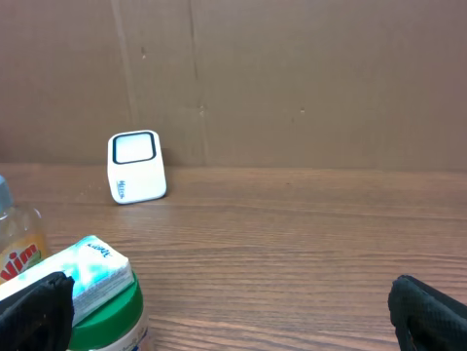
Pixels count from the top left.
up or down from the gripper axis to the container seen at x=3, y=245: Down.
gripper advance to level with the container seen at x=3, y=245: 127 mm.
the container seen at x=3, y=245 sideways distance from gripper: Left by 186 mm.
